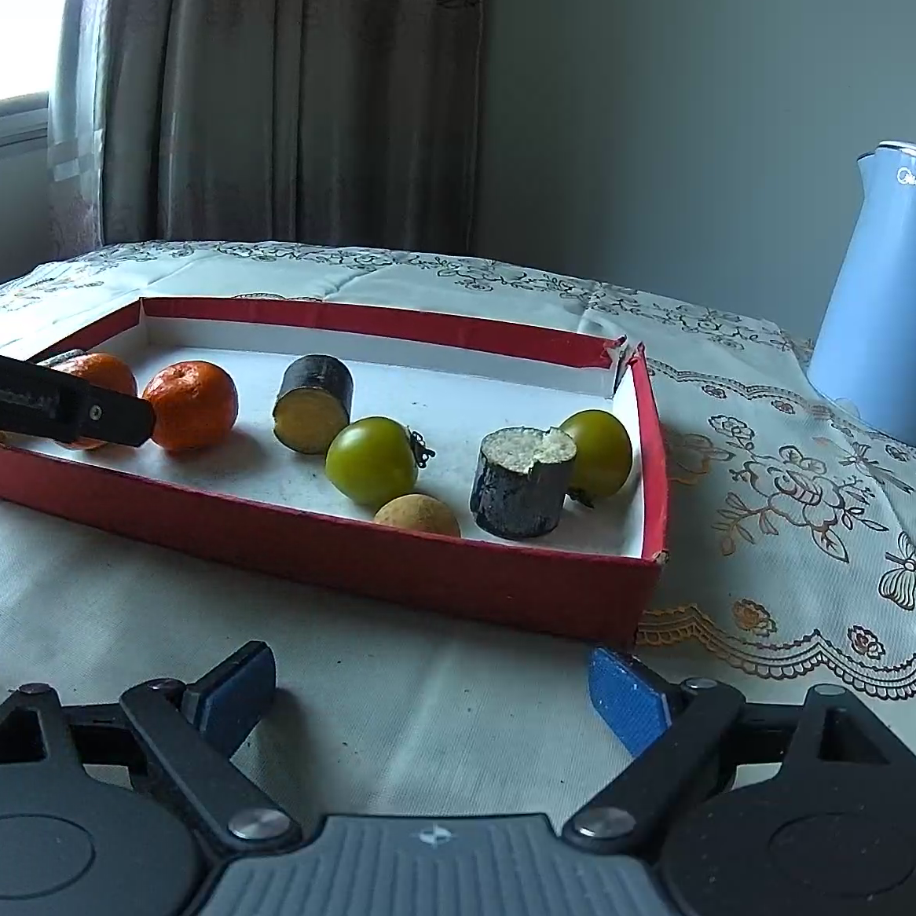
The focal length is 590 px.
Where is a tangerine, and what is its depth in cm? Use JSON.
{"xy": [192, 397], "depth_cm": 23.7}
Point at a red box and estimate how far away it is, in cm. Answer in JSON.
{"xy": [580, 595], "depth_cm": 16.8}
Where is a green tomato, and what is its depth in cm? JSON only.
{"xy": [602, 467], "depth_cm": 22.3}
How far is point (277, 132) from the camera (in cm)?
84.8
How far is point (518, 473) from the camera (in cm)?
20.1
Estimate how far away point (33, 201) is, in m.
0.73
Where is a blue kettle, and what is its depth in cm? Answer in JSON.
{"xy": [907, 326], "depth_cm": 31.8}
